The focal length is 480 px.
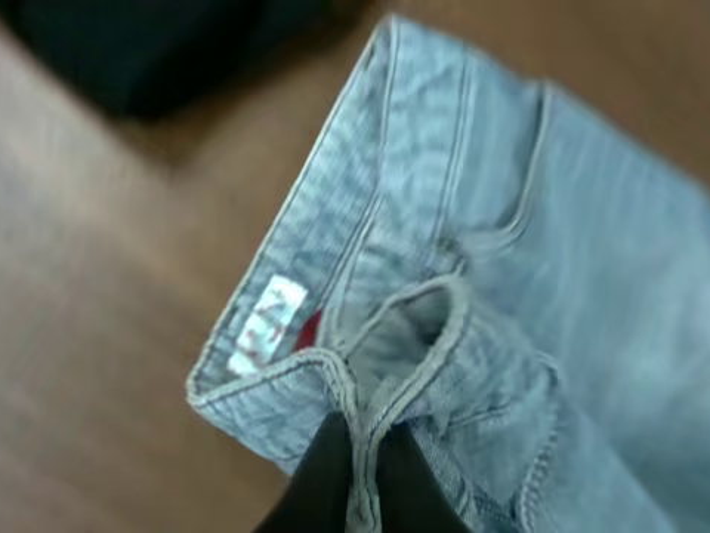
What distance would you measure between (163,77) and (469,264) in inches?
6.76

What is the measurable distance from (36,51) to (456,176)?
19.6 centimetres

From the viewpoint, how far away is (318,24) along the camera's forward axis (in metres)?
0.259

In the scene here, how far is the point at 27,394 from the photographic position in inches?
7.85

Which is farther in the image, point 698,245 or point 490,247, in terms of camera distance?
point 698,245

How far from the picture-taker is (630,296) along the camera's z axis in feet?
0.977

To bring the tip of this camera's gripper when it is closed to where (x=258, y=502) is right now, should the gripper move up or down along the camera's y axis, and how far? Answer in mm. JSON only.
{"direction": "down", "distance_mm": 74}

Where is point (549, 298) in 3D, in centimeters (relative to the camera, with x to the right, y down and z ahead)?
(11.4, 1.9, 27.8)

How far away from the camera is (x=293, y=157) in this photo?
0.805 ft

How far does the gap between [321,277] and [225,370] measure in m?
0.062

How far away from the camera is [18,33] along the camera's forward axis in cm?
18.8

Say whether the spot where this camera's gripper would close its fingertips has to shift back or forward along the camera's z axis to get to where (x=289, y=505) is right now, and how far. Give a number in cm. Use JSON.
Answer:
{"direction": "back", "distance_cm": 3.4}

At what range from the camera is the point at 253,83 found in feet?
0.802

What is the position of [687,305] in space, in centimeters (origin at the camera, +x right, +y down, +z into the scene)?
(22.1, 2.6, 30.9)

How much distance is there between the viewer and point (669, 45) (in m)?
0.338

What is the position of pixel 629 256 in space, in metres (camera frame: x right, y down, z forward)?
(0.176, -0.006, 0.301)

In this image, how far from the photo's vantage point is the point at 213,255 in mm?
228

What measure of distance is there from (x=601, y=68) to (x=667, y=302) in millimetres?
162

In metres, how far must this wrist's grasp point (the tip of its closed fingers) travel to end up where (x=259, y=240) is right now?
0.155

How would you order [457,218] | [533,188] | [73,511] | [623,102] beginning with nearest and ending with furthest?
[73,511] < [457,218] < [533,188] < [623,102]

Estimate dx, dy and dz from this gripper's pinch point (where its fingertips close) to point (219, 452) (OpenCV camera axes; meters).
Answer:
(-0.063, 0.050, 0.123)

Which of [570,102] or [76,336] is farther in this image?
[570,102]

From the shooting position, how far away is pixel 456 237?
0.260 meters

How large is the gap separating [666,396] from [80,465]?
325 millimetres

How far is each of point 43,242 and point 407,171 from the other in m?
0.172

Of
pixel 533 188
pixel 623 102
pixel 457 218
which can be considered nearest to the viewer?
pixel 457 218

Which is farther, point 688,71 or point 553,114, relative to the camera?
point 688,71
